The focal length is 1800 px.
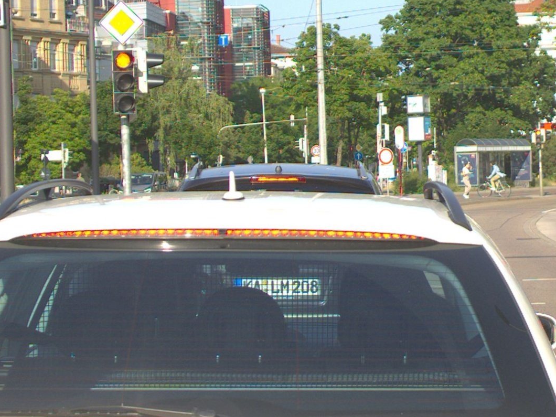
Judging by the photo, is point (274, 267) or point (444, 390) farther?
point (274, 267)

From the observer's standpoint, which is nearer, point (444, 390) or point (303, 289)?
point (444, 390)

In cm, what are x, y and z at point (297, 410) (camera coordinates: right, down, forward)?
(4, 44, 398)

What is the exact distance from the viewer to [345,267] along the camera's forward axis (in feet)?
12.0

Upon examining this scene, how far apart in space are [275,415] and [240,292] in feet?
0.87

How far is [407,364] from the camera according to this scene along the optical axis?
3.47 metres

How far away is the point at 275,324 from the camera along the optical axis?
144 inches

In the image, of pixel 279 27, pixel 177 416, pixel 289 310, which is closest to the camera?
pixel 177 416

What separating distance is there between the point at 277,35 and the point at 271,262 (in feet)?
168

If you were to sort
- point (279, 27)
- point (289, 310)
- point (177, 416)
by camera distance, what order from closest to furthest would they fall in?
1. point (177, 416)
2. point (289, 310)
3. point (279, 27)

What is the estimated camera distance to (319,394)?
338 cm

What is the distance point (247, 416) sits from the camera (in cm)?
351

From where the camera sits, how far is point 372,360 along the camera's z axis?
11.4 feet

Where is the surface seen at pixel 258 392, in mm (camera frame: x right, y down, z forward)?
(-36, 340, 3350)

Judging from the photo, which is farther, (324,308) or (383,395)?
(383,395)

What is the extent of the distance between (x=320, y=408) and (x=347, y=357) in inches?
4.6

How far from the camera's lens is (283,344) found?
11.4 ft

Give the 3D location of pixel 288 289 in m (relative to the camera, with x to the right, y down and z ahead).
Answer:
(0.02, 0.17, 3.71)

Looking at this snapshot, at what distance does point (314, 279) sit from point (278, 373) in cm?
20

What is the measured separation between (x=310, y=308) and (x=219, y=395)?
0.25m

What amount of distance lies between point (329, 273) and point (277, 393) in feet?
1.22

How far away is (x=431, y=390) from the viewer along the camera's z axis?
11.4 ft

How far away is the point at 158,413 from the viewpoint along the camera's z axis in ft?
11.0
